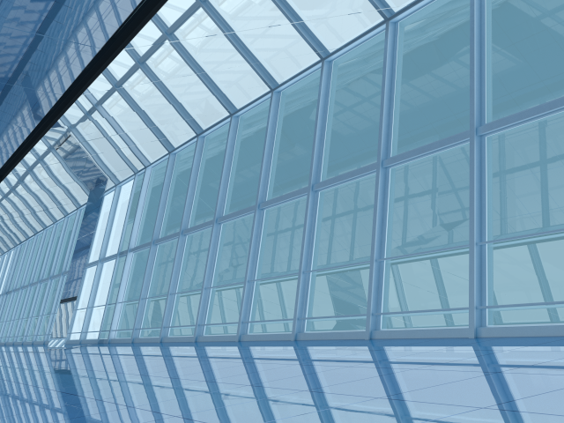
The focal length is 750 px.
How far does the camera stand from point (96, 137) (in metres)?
14.3

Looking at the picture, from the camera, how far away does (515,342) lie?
7.71 meters

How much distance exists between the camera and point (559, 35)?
52787mm

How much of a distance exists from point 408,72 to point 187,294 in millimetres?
21025

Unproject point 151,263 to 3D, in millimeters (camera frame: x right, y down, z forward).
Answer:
(-3265, 1220, 19678)

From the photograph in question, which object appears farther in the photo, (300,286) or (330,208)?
(330,208)

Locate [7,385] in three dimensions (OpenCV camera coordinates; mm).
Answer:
(-3519, 2124, 10505)

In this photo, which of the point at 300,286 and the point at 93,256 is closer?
the point at 300,286

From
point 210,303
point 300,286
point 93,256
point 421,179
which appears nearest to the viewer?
point 300,286

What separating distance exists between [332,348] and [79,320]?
1292cm

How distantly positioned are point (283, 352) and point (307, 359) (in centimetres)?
145

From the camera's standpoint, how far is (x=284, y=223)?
38403 mm

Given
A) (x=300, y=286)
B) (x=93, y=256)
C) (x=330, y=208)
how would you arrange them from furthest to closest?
(x=330, y=208)
(x=93, y=256)
(x=300, y=286)

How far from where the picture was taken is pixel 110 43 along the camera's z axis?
8725 millimetres

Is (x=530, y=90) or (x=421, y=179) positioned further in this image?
(x=530, y=90)

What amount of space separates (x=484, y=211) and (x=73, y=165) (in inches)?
423

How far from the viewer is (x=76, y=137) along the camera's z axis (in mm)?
13711

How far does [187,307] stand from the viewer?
3547 centimetres

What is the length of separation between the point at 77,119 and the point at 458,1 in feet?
144

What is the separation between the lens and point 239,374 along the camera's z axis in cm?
806

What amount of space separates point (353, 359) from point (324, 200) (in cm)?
3269

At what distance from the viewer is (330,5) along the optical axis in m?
9.51

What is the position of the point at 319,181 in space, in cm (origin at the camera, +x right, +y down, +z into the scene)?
(62, -50, 1278)
